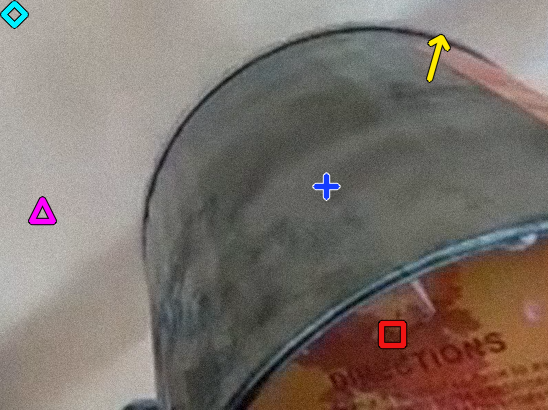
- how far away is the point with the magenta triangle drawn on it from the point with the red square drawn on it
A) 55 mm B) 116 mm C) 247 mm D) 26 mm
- B
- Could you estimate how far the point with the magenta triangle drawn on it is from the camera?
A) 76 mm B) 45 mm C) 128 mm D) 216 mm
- D
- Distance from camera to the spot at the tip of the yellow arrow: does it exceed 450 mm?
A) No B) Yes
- A
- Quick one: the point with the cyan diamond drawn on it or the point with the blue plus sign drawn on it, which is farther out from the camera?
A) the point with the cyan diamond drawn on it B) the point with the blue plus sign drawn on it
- A
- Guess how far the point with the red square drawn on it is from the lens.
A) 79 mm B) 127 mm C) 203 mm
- B
